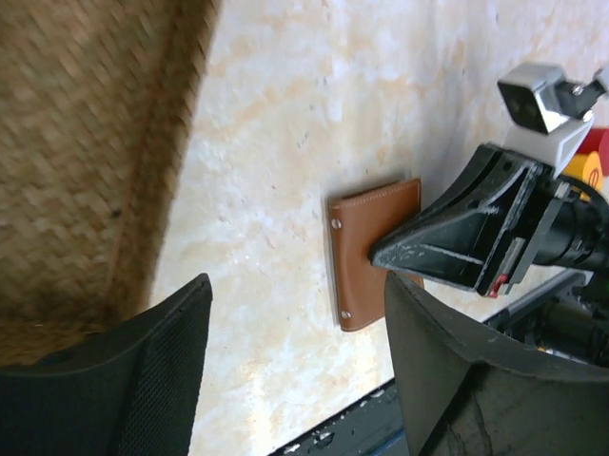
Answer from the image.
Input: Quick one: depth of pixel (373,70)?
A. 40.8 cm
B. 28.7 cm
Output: B
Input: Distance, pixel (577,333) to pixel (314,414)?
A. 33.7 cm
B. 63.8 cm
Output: A
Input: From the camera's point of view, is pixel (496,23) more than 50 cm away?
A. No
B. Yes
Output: A
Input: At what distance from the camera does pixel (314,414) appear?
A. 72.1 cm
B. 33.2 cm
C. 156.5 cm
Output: B
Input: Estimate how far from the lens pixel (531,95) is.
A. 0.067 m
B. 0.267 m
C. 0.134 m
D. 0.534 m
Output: B
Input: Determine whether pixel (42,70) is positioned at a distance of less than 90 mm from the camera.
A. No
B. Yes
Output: A
